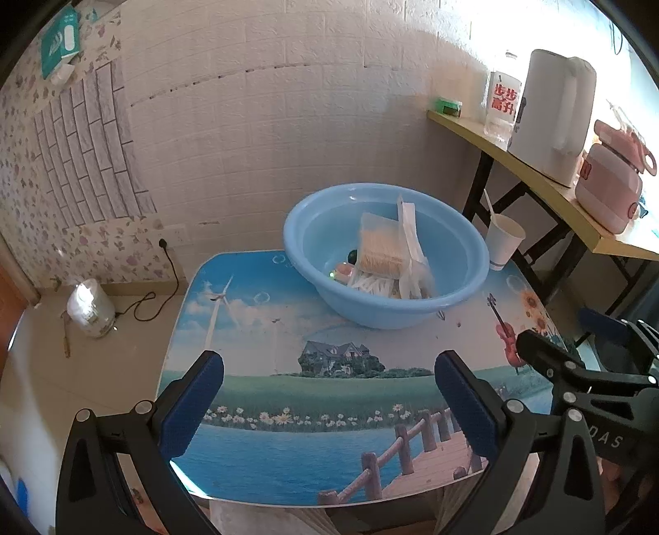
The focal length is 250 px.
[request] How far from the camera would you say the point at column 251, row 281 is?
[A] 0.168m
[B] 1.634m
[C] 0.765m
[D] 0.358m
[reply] [D] 0.358m
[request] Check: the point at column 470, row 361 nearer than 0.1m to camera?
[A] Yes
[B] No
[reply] [B] No
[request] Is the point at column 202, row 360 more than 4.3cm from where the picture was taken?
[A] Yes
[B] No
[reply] [A] Yes
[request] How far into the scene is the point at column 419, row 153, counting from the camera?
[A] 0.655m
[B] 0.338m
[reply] [A] 0.655m
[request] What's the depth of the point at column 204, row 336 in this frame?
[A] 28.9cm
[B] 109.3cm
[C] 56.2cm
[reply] [A] 28.9cm
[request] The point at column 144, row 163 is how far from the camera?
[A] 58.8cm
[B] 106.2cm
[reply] [A] 58.8cm
